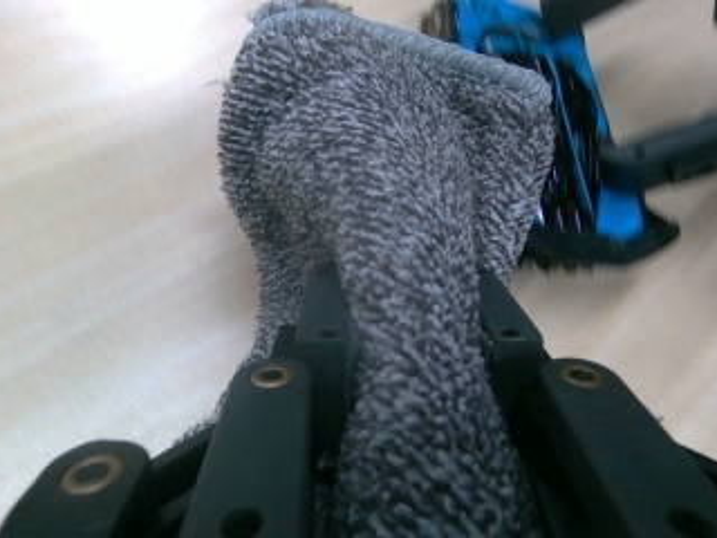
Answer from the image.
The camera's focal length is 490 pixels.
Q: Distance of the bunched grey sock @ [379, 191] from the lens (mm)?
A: 81 millimeters.
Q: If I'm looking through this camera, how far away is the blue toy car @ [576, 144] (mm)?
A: 172 millimeters.
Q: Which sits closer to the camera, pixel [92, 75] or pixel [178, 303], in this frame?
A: Pixel [178, 303].
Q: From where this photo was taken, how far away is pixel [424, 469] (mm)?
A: 61 millimeters.
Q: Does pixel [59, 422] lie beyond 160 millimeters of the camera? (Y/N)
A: N.
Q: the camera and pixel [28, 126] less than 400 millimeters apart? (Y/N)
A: Y.
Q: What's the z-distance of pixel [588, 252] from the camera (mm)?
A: 152 millimeters.
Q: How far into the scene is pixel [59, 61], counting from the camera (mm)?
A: 176 millimeters.
